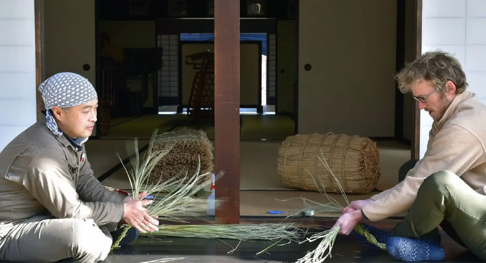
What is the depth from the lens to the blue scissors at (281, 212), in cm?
335.0
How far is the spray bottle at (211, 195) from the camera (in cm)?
311.5
